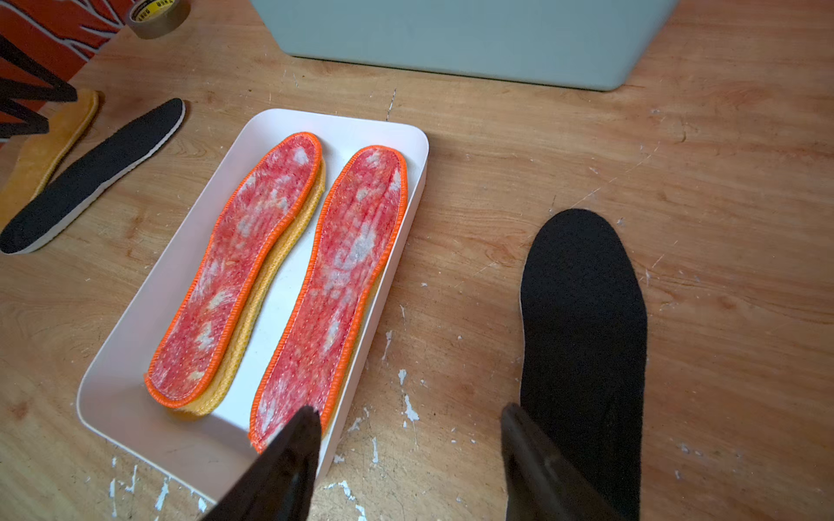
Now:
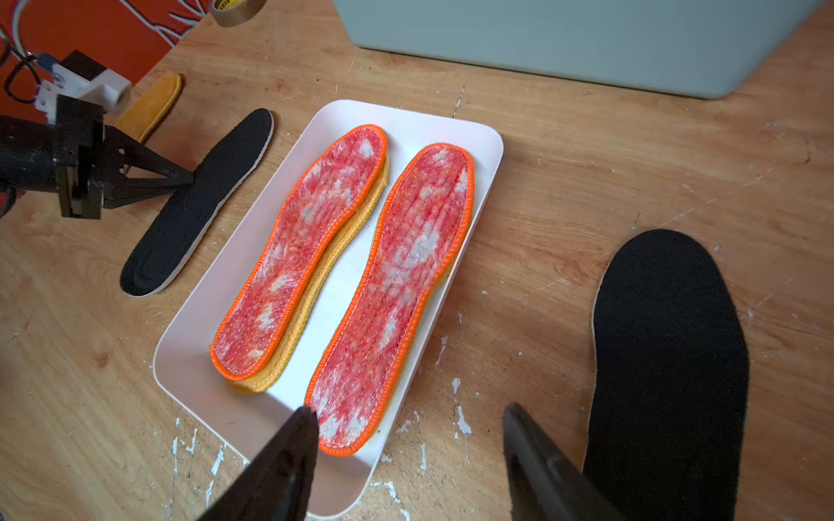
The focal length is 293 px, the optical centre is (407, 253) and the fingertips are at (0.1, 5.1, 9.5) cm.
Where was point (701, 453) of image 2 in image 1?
[613, 401]
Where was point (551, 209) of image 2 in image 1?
[480, 200]
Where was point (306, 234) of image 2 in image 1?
[243, 247]
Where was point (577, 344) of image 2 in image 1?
[508, 322]
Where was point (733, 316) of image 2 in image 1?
[633, 279]
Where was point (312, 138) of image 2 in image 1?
[244, 150]
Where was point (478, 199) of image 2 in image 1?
[410, 197]
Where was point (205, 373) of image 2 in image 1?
[141, 405]
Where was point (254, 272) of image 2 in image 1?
[190, 292]
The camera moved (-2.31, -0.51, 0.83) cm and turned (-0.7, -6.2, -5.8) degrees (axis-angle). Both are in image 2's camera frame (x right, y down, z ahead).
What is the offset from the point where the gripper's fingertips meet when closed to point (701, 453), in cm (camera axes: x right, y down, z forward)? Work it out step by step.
In image 1: (613, 401)
Lens distortion: small
With the camera's turn undone = (613, 401) rotated by (0.7, 6.2, 5.8) degrees = (645, 432)
Disparity in x = 645 - 701 = -56 px
Pixels from centre = 645 - 407 = 238 px
Depth = (focal length × move right - pixels from centre × move ahead) / disparity = (293 × (-2.31) - 238 × 0.83) / (-56) = (-676.83 - 197.54) / (-56) = -874.37 / (-56) = 15.6 cm
Right of the camera ≈ 15.7 cm
Down from the camera ≈ 10.0 cm
From the fingertips = (right, down, depth) - fingertips = (15.7, 10.0, 15.6) - (0.1, 5.1, 9.5) = (15.6, 4.9, 6.1) cm
Between the fingers? no
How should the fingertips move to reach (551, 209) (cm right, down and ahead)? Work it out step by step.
In image 1: (480, 200)
Lens distortion: small
With the camera's turn undone = (480, 200) rotated by (0.7, 6.2, 5.8) degrees = (520, 204)
Disparity in x = 520 - 551 = -31 px
Pixels from centre = 520 - 407 = 113 px
Depth = (focal length × move right - pixels from centre × move ahead) / disparity = (293 × (-2.31) - 113 × 0.83) / (-31) = (-676.83 - 93.79) / (-31) = -770.62 / (-31) = 24.9 cm
Right of the camera ≈ 12.3 cm
Down from the camera ≈ -3.5 cm
From the fingertips = (right, down, depth) - fingertips = (12.3, -3.5, 24.9) - (0.1, 5.1, 9.5) = (12.2, -8.6, 15.4) cm
Between the fingers? no
